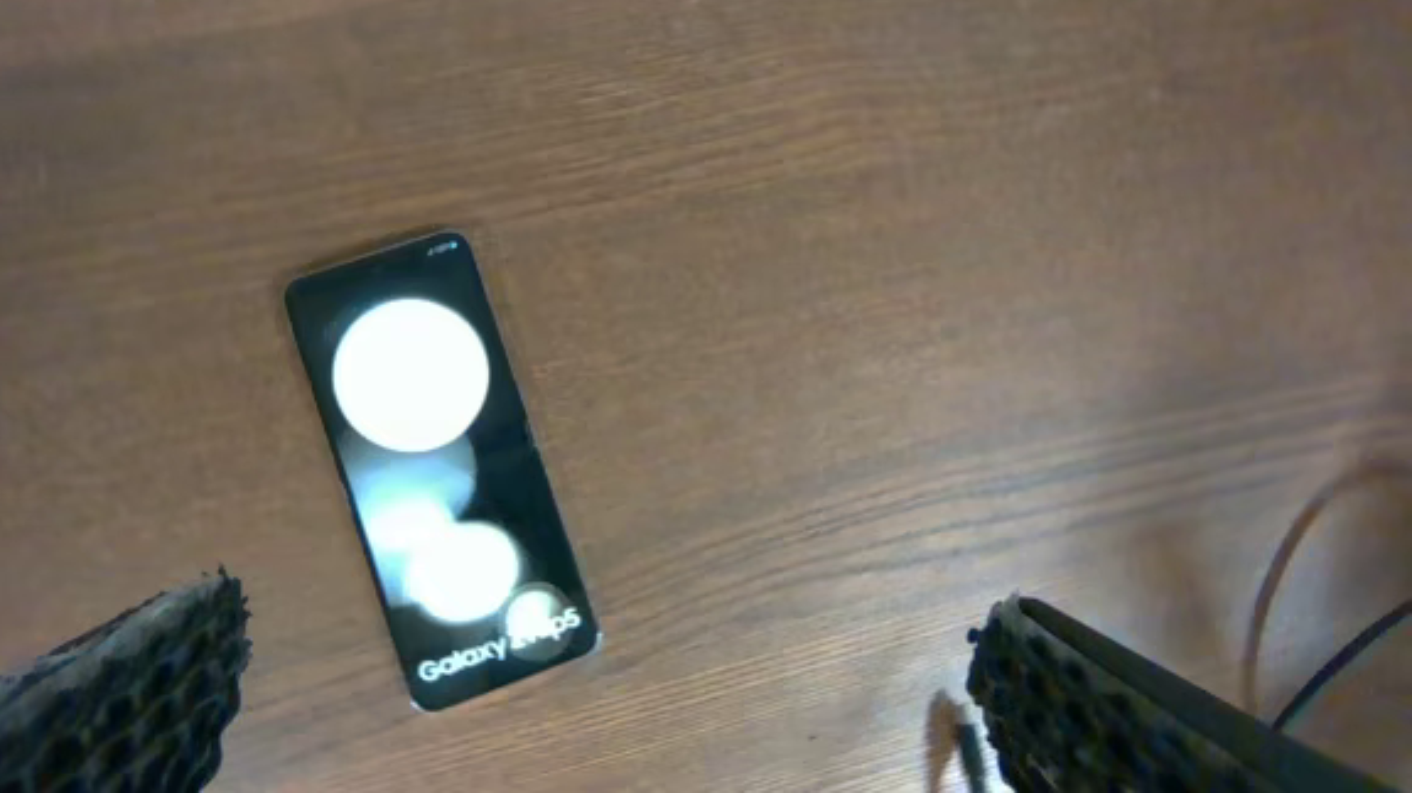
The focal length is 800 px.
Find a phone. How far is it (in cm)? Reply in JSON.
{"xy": [487, 610], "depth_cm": 28.8}
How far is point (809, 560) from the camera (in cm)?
30.9
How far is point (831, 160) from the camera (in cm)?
33.0
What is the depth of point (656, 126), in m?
0.323
